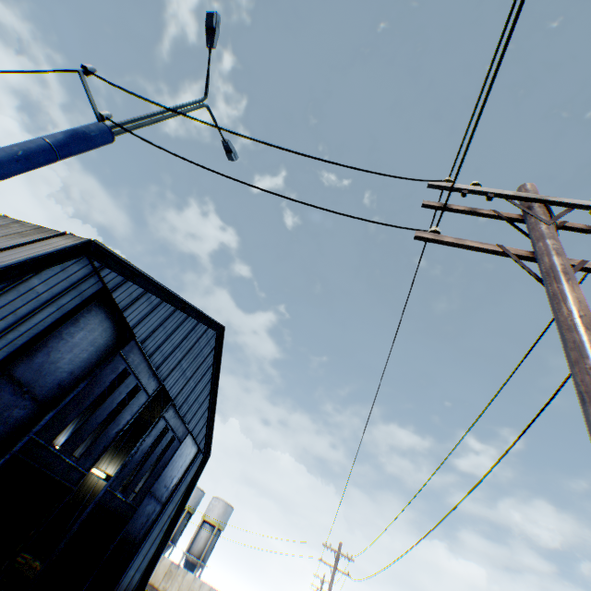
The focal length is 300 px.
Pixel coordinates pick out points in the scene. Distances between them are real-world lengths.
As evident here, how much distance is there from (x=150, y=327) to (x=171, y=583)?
4044cm

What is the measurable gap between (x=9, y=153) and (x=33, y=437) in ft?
46.1

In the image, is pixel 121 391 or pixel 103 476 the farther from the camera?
pixel 103 476

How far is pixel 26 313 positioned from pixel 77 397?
4.71m

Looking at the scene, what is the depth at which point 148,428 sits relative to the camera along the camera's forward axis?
94.6 ft

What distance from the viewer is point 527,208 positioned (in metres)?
3.40

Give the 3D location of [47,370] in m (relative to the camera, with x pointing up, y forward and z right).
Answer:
(-3.15, 12.37, -10.38)

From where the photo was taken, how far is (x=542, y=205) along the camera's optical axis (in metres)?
3.35

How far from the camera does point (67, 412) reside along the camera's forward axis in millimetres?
13016

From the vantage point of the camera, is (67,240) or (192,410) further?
(192,410)

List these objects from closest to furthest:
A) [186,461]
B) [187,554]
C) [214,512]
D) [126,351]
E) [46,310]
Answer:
[46,310], [126,351], [186,461], [187,554], [214,512]

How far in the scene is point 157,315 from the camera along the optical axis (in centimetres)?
1683

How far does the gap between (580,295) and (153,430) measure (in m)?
22.0

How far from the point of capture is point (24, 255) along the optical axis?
10.3m

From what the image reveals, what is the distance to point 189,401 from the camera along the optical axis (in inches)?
881

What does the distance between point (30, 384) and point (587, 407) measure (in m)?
16.2

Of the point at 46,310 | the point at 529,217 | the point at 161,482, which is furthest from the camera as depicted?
the point at 161,482

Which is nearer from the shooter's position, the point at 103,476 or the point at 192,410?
the point at 192,410

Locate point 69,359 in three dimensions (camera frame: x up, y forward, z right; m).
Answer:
(-2.86, 13.15, -10.05)

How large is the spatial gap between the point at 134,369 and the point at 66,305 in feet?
18.2

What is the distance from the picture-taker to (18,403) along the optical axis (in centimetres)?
1166

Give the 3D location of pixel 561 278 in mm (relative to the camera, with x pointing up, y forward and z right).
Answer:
(139, 2400, 2164)

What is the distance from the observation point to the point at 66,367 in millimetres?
13078
